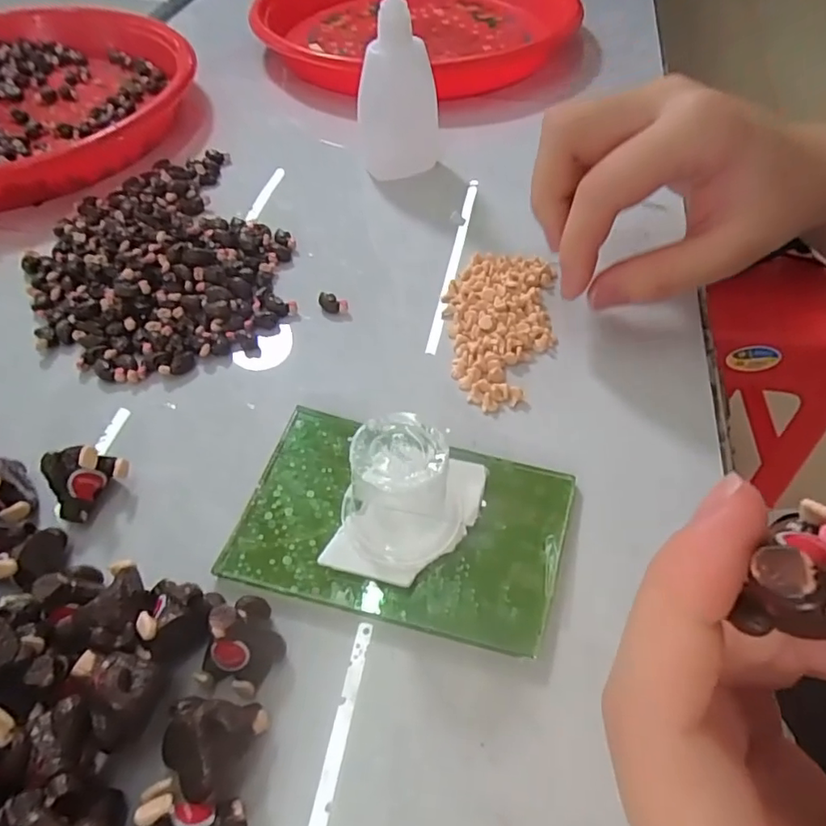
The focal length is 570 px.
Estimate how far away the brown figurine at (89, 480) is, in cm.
19.1
